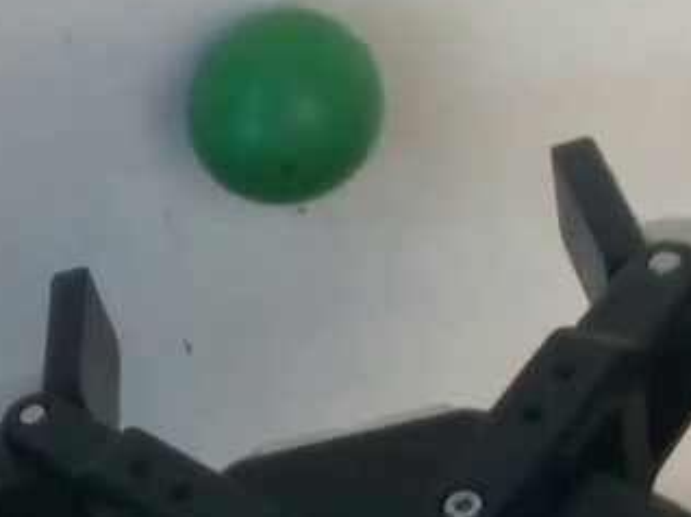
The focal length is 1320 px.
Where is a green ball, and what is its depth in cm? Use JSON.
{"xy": [285, 87], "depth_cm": 27.5}
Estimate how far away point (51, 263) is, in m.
0.35
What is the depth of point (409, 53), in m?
0.31
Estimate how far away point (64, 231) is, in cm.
34.7
